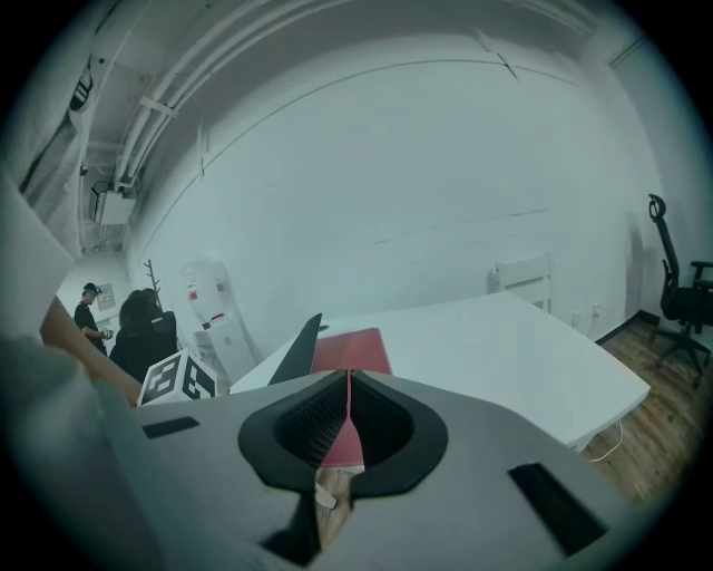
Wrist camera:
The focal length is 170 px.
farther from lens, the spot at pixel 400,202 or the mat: The spot at pixel 400,202.
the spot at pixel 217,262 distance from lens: 106.1 centimeters.
